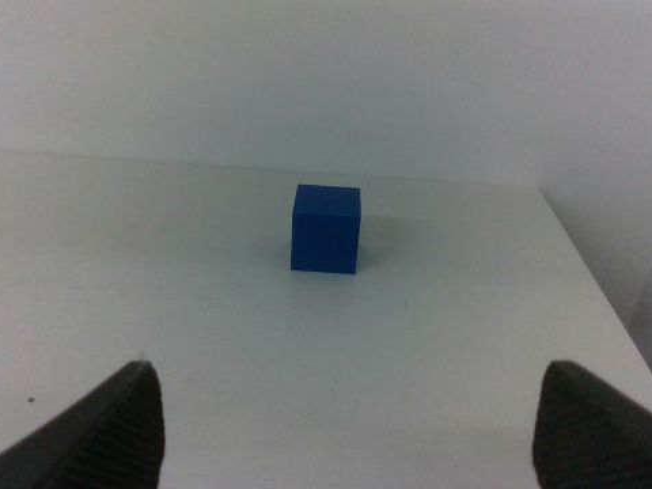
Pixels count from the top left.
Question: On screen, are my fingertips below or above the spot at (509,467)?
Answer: above

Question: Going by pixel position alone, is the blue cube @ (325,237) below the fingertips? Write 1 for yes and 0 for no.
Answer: 0

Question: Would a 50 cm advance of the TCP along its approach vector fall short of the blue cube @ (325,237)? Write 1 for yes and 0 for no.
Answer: 0

